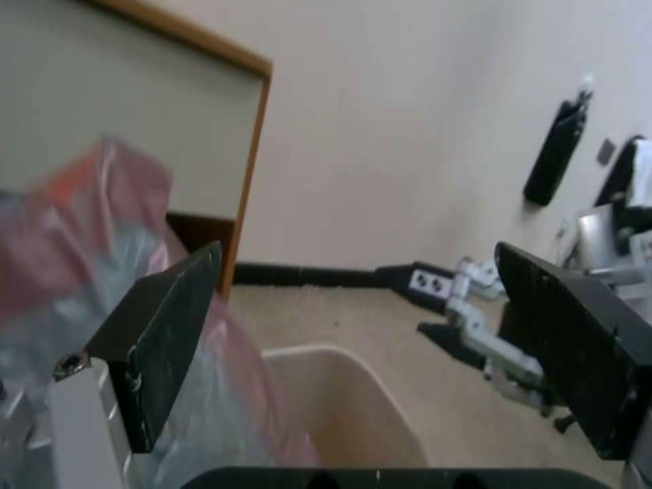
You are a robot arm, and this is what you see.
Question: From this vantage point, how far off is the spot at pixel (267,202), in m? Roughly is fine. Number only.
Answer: 0.84

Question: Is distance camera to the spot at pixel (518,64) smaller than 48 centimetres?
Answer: no

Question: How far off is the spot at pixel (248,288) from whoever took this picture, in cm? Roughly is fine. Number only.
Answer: 88

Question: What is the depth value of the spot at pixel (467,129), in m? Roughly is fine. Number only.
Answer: 1.15

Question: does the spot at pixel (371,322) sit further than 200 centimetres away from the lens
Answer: no

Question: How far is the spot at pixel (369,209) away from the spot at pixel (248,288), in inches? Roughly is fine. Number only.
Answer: 16

